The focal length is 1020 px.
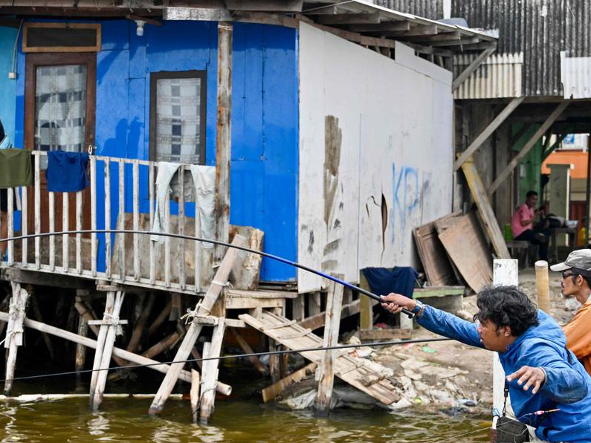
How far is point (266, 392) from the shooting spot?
11.2 m

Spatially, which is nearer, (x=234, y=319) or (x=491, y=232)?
(x=234, y=319)

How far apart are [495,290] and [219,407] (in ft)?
20.7

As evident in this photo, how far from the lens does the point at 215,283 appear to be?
10495 mm

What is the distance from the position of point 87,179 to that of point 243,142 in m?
1.81

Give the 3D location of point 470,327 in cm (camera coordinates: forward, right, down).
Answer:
(546, 95, 57)

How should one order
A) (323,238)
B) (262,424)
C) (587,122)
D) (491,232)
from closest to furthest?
1. (262,424)
2. (323,238)
3. (491,232)
4. (587,122)

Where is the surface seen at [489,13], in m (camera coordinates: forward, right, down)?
(16.85, 3.23, -3.47)

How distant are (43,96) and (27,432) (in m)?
4.69

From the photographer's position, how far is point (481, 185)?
17772 mm

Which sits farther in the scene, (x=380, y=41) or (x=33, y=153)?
(x=380, y=41)

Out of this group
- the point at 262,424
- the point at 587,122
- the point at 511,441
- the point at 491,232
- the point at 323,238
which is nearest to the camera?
the point at 511,441

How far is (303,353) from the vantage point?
11.1 m

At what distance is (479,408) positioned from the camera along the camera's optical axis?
10.8 m

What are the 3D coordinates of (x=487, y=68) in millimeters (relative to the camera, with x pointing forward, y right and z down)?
(17046, 3227, -2582)

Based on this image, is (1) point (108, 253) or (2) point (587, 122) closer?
(1) point (108, 253)

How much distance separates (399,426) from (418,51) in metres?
7.49

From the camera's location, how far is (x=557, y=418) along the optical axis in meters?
5.27

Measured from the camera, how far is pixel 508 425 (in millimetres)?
5492

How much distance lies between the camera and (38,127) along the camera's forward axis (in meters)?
12.9

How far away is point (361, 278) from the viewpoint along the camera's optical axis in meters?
13.5

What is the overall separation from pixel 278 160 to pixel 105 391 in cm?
340

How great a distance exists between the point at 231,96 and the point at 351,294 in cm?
332
